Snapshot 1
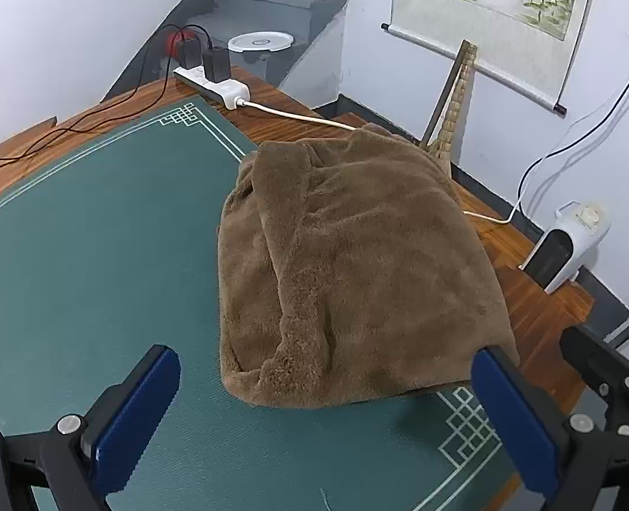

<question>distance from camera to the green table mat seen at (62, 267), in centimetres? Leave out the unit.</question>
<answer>37.6</answer>
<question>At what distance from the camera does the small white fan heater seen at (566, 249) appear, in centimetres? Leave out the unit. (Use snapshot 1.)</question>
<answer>56.8</answer>
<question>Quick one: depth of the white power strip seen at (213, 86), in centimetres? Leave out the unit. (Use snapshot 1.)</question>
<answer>61.2</answer>
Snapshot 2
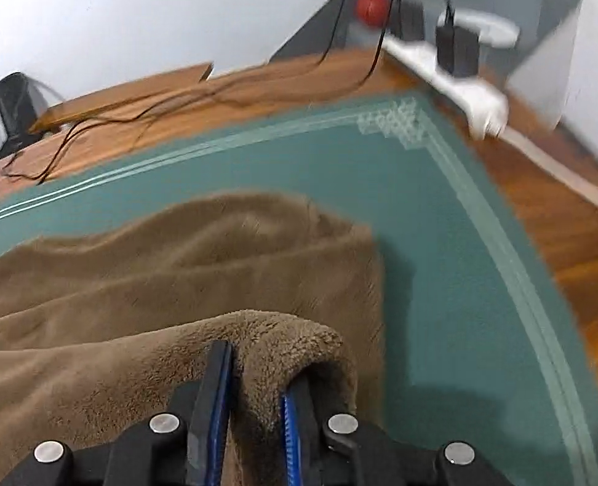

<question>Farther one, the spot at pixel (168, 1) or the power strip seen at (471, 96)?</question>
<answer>spot at pixel (168, 1)</answer>
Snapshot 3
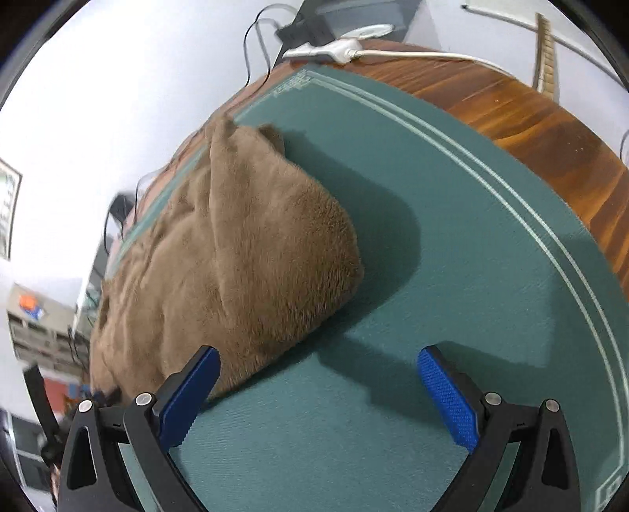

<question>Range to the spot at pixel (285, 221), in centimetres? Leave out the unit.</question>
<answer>11.9</answer>
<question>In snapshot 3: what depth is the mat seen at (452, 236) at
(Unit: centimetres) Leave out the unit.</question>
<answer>10.9</answer>
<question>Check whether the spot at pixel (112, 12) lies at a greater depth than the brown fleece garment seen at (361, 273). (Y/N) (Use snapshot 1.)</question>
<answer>Y</answer>
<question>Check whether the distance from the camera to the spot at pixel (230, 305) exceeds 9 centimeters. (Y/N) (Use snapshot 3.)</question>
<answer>Y</answer>
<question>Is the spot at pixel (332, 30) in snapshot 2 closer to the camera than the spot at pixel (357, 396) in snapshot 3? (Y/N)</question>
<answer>N</answer>
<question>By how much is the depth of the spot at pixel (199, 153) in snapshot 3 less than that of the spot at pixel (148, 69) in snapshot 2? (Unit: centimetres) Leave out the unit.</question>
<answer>131.0</answer>
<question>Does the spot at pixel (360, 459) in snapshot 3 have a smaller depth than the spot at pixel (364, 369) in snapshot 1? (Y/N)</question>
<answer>Y</answer>
